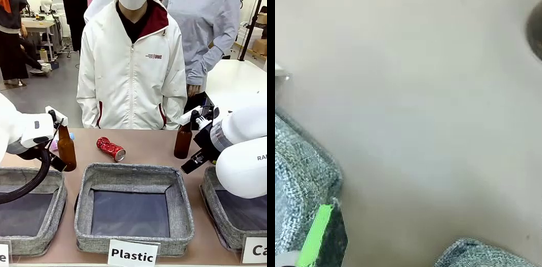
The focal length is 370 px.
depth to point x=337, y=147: 25.5 cm
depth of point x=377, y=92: 25.9 cm
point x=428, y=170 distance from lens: 25.8 cm
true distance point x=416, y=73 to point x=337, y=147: 7.6 cm
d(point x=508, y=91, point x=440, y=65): 5.3 cm
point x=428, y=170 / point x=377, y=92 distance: 6.4 cm
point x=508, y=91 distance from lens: 26.5 cm
